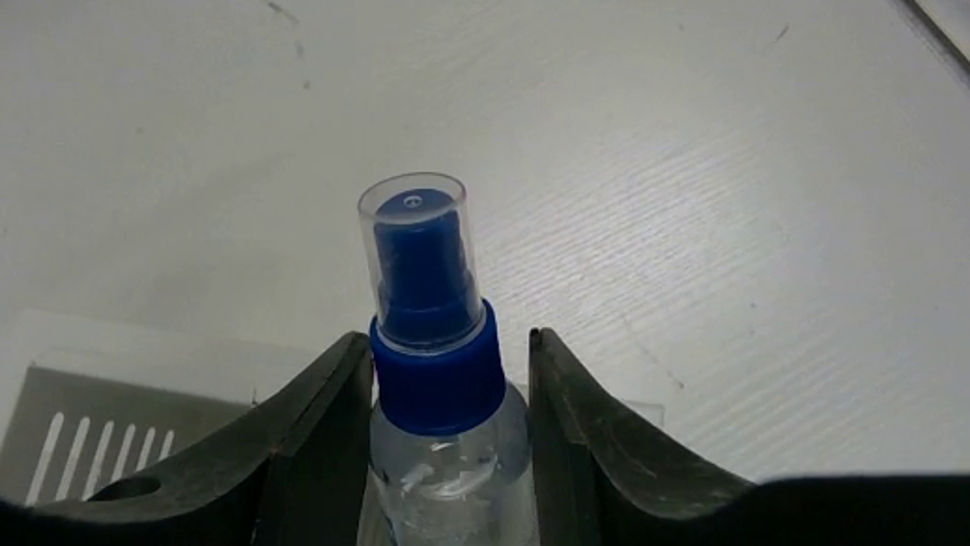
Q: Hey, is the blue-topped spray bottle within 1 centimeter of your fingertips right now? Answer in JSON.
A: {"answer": false}
